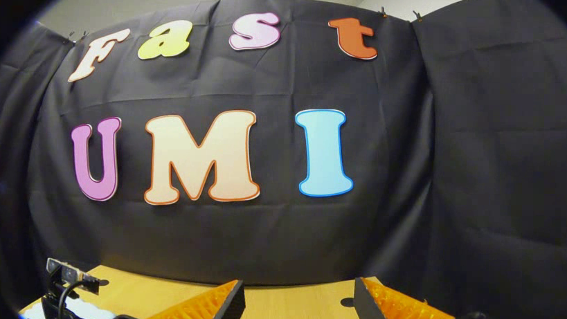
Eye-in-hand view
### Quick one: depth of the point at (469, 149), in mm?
580

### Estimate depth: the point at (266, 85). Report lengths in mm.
672

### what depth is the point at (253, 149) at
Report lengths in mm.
639

